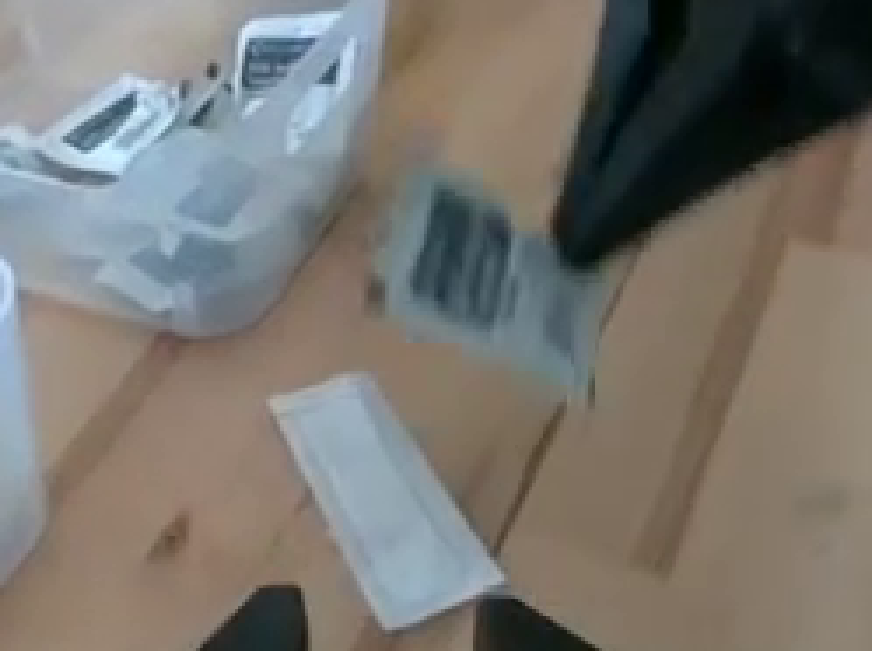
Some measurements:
What depth would a depth sensor at the camera report for the long pale strip at (414, 554), in mm? 306
Check whether the width of the long pale strip at (414, 554) is under 58 mm. yes
